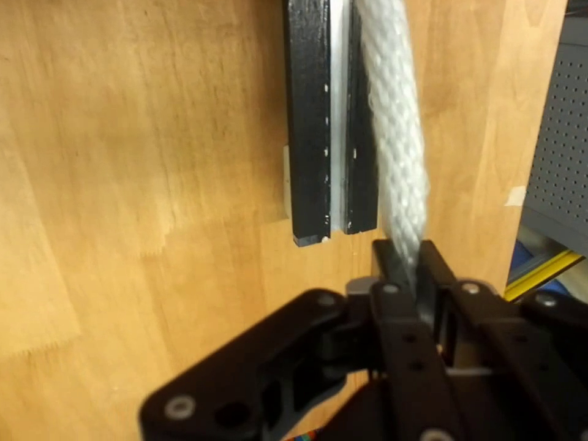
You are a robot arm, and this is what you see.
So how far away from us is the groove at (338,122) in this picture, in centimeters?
About 30.4 cm
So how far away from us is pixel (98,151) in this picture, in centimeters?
About 32.0 cm
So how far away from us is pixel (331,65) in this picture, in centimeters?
About 28.6 cm
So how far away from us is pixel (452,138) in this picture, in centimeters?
About 41.6 cm
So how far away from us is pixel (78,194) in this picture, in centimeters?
About 32.8 cm
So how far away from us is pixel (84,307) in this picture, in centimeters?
About 36.7 cm
